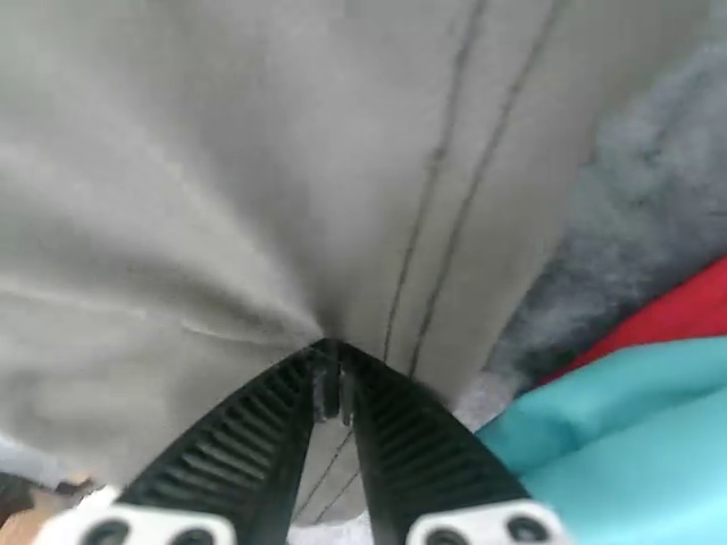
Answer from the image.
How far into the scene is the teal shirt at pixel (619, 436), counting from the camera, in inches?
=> Around 3.8in.
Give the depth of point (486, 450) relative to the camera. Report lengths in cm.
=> Around 9.3cm.
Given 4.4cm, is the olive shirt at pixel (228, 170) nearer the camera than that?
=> Nope.
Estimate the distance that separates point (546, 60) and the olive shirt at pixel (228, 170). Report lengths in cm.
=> Around 6.5cm.
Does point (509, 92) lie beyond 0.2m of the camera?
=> Nope.
